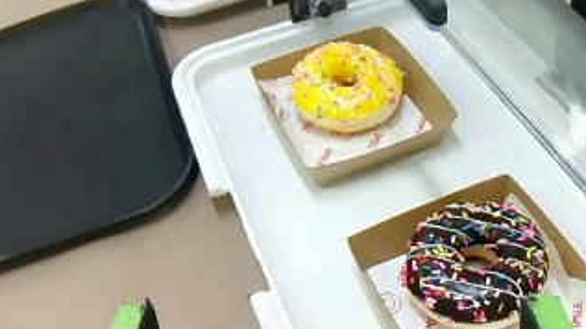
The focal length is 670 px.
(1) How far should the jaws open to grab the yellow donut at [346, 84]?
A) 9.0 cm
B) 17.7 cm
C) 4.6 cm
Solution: A
